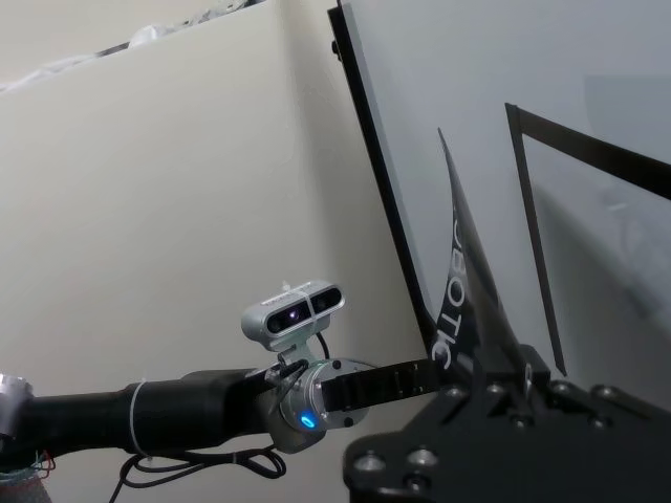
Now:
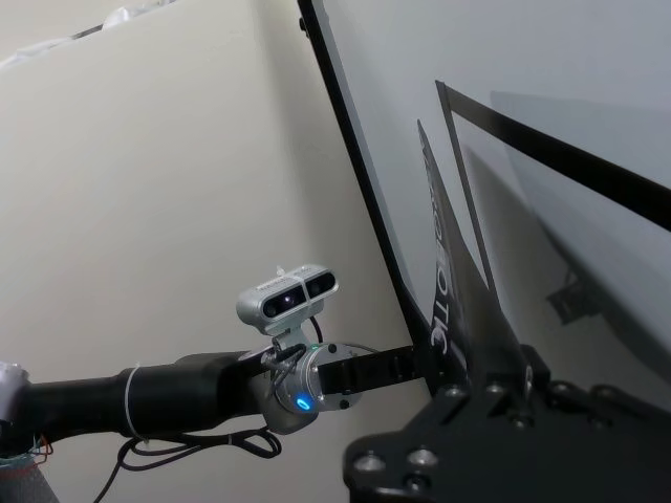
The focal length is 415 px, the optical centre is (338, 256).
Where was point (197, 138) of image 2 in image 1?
[212, 151]
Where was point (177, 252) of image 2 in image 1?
[187, 264]
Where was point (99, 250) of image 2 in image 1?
[107, 262]
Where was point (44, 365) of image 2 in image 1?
[45, 378]
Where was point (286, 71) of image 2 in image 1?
[304, 87]
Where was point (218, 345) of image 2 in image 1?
[225, 360]
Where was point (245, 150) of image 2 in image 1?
[260, 164]
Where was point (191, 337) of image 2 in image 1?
[198, 352]
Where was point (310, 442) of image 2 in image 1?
[319, 462]
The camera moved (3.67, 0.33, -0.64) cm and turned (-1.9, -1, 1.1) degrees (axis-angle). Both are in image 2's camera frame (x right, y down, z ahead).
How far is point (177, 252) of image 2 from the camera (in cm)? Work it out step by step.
In image 1: (187, 264)
Lens distortion: small
Corrected for the turn = (187, 264) rotated by (1.9, 1, -1.1) degrees = (195, 253)
Shift in x = 195 - 177 = 18 px
Pixels from centre = 195 - 338 = -143 px
Depth = (focal length · move right - pixels from centre · move ahead) / shift = (415 · 3.67 - (-143) · (-0.64)) / 18 = (1523.05 - 91.52) / 18 = 1431.53 / 18 = 79.5 cm
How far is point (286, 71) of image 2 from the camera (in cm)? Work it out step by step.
In image 1: (304, 87)
Lens distortion: small
Corrected for the turn = (304, 87) rotated by (1.9, 1, -1.1) degrees = (307, 72)
Shift in x = 307 - 286 = 21 px
Pixels from centre = 307 - 338 = -31 px
Depth = (focal length · move right - pixels from centre · move ahead) / shift = (415 · 3.67 - (-31) · (-0.64)) / 21 = (1523.05 - 19.84) / 21 = 1503.21 / 21 = 71.6 cm
